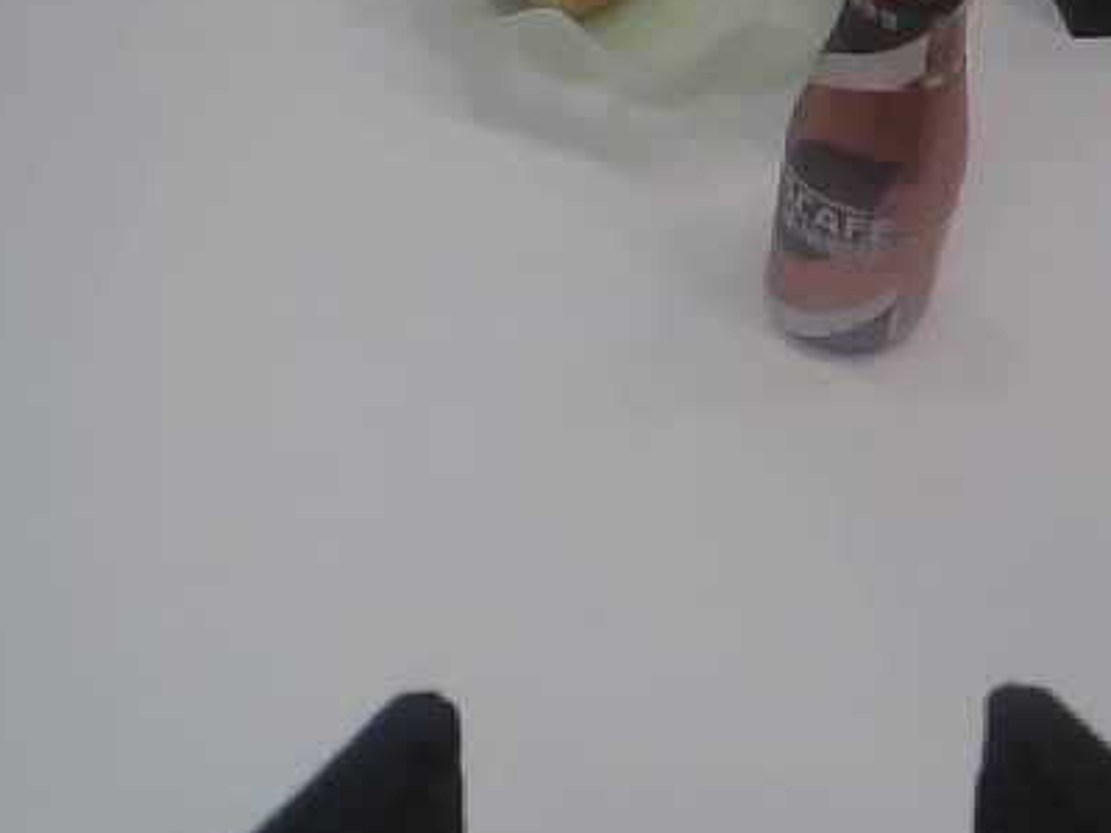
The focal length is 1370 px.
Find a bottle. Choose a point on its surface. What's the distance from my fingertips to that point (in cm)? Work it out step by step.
Where the fingertips would meet: at (722, 789), depth: about 12.0 cm
Bottle: at (878, 132), depth: about 37.9 cm
Ahead = object depth - fingertip depth = 37.9 - 12.0 = 25.9 cm
Right of the fingertips: about 4.8 cm
Down from the fingertips: about -11.3 cm
Distance = sqrt(ahead^2 + right^2 + down^2) = sqrt(25.9^2 + 4.8^2 + (-11.3)^2) = 28.7 cm
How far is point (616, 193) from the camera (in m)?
0.485
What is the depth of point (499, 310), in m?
0.446
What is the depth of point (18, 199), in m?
0.461
